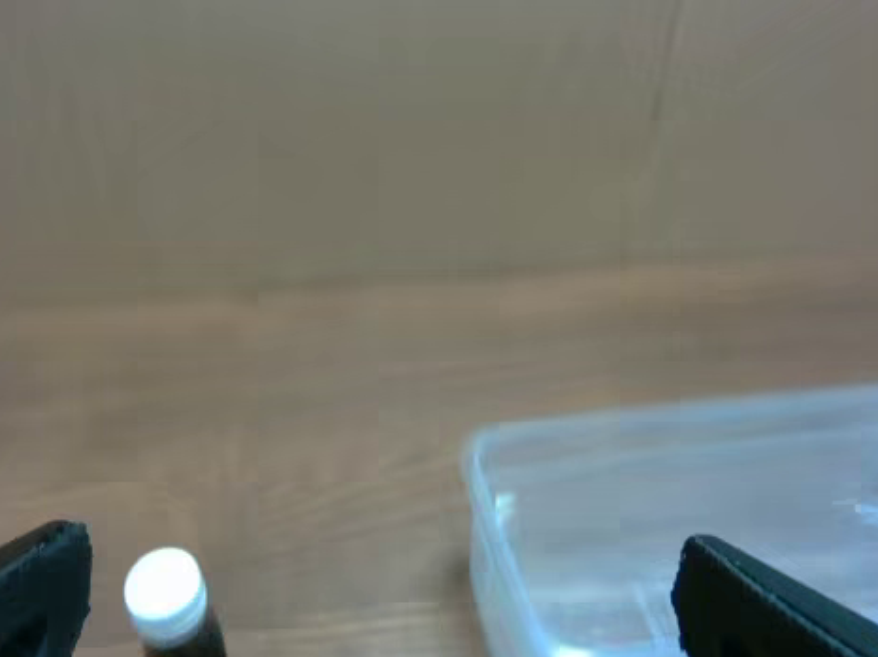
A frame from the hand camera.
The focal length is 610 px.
The camera is separated from the brown bottle at pixel (x=172, y=612) by 233 mm.
For the fingers to line up with the brown bottle at pixel (x=172, y=612), the hand should shift 80 mm to the left.
In the wrist camera frame, the gripper points at the brown bottle at pixel (x=172, y=612) by going down.
